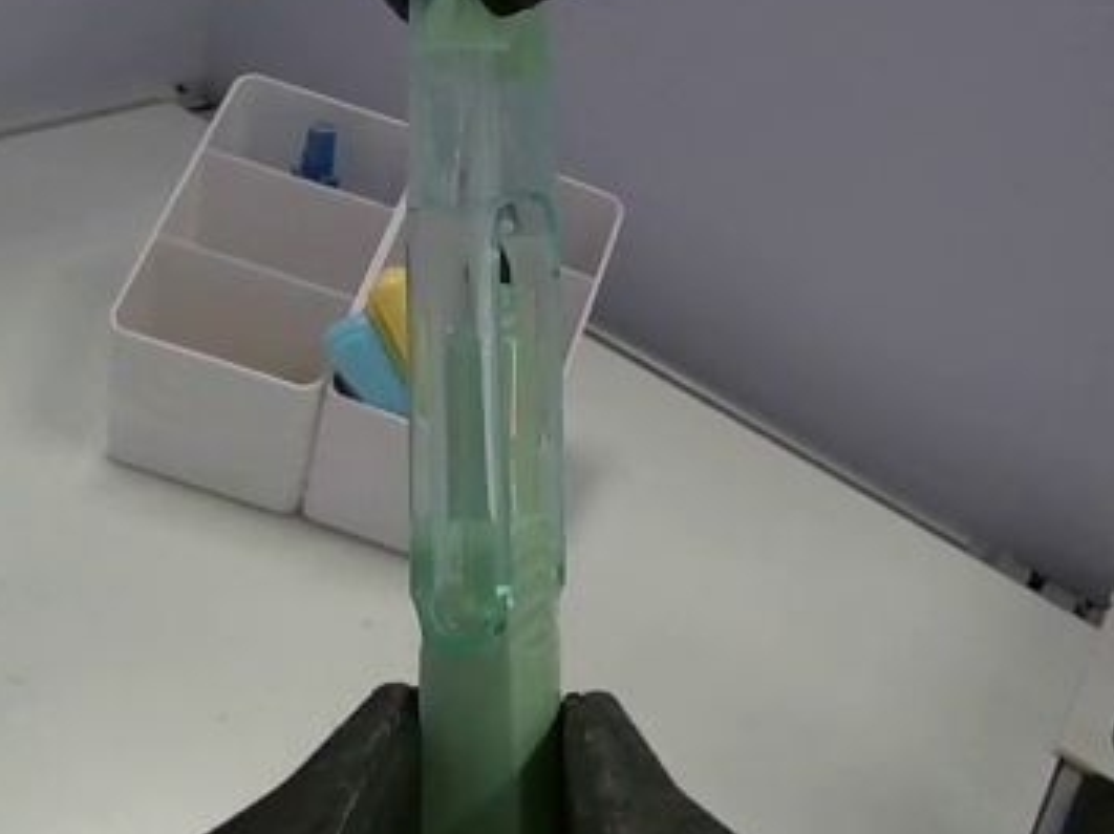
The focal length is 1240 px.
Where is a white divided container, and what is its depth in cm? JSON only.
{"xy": [225, 401], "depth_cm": 51.9}
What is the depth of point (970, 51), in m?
0.64
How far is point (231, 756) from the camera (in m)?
0.45
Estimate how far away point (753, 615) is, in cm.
60.3
